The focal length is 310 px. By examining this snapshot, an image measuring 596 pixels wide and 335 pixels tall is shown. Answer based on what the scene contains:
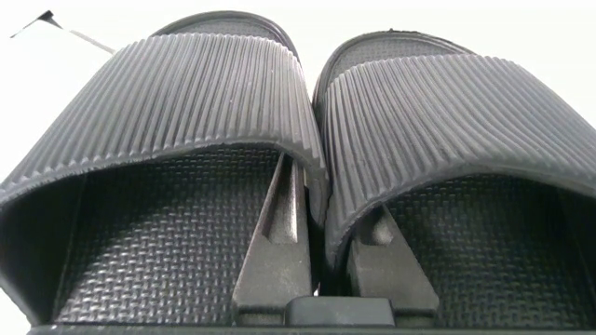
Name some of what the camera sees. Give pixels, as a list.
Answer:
- black slippers (209, 93)

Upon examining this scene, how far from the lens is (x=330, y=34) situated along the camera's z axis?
1.168 ft

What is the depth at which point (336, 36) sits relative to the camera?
35.3cm

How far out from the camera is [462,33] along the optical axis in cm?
33.3
